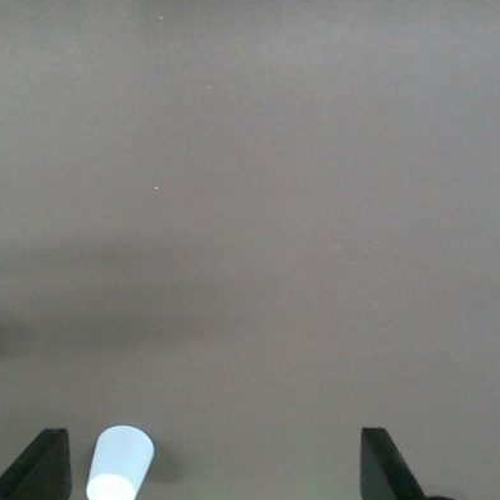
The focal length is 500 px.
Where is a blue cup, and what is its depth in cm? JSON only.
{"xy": [122, 468], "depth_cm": 58.9}
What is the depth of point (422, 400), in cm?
64.7
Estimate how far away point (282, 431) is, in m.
0.659
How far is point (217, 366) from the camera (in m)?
0.625
